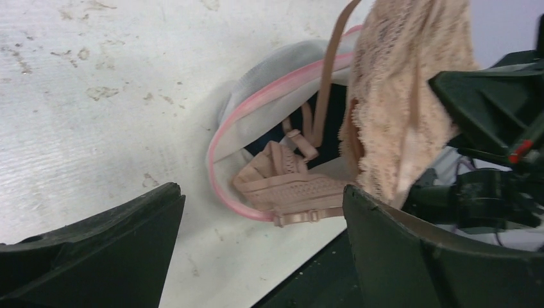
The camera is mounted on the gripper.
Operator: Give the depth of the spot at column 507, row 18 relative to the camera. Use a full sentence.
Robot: The range from the camera to the spot at column 507, row 18 is 52.8 cm.
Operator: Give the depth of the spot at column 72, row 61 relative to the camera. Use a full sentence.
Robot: The estimated depth of the spot at column 72, row 61 from the camera is 21.0 cm.
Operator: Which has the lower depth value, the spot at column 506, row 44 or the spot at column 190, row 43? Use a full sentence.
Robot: The spot at column 506, row 44 and the spot at column 190, row 43 differ in depth, and the closer of them is the spot at column 190, row 43.
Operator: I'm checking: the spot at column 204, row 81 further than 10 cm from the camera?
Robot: yep
